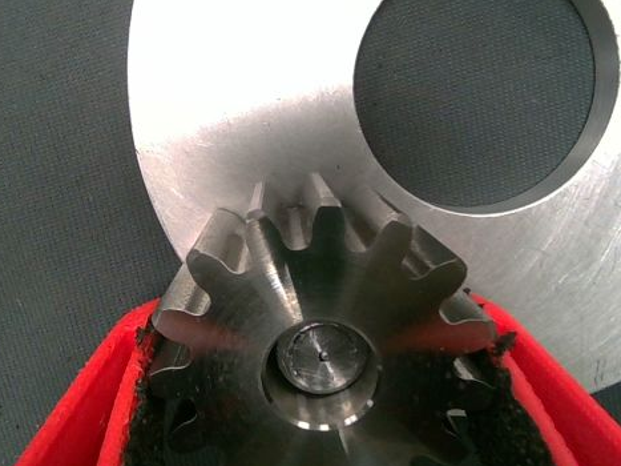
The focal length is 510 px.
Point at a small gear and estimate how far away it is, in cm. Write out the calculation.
Location: (317, 322)
Edges: (159, 330), (472, 352)
Size in pixels = √((472 - 159)² + (352 - 330)²) = 314 px
Real size ≈ 4.4 cm
Depth = focal length · real size / size in pixels = 510 · 4.4 / 314 = 7.1 cm
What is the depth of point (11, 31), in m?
0.104
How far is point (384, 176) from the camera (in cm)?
10.2
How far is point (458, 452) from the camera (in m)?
0.074
